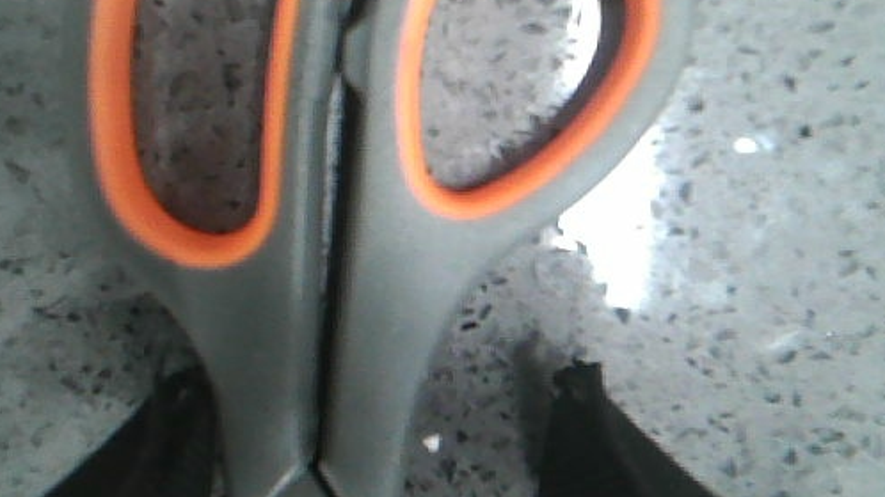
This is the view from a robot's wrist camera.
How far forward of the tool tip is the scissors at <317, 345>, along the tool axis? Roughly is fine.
1 cm
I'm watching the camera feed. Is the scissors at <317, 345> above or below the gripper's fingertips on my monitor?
above
